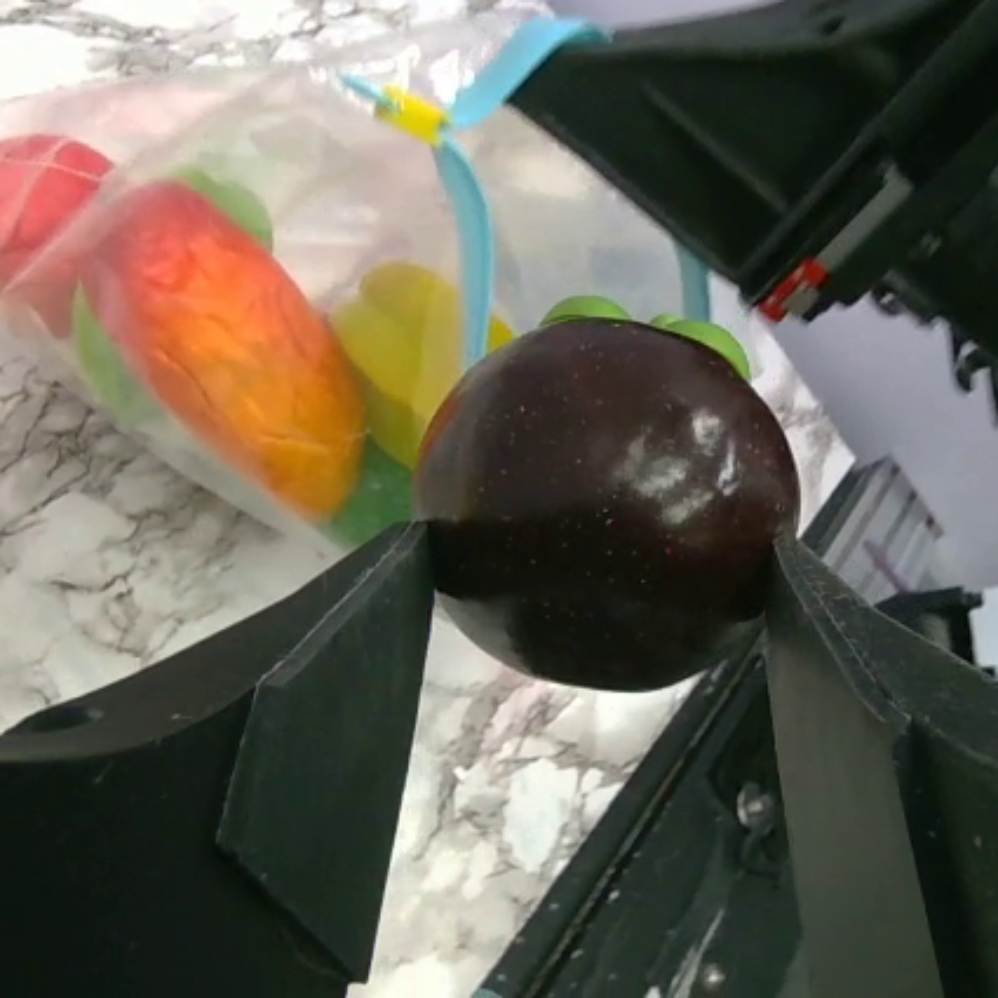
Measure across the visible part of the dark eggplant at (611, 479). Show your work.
Actual size ≈ 5.6 cm
Edge pixels: (532, 674), (671, 335)
Size in the image = √((671 − 532)² + (674 − 335)²) = 366 px
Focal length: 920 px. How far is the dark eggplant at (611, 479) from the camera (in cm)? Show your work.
Depth = focal length × actual size ÷ size in the image = 920 × 5.6 ÷ 366 = 14.1 cm
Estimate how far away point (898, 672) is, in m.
0.09
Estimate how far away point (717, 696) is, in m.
0.58
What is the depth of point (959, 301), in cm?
25.9
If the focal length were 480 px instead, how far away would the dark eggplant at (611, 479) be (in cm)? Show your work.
Depth = focal length × actual size ÷ size in the image = 480 × 5.6 ÷ 366 = 7.3 cm
